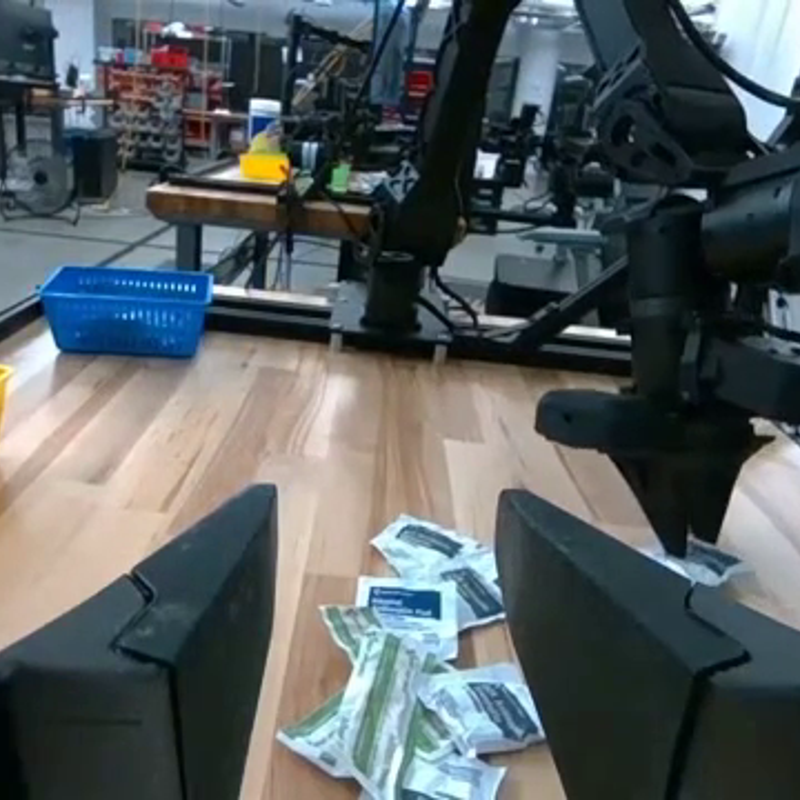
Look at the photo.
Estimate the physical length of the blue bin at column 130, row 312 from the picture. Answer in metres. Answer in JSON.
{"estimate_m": 0.142}

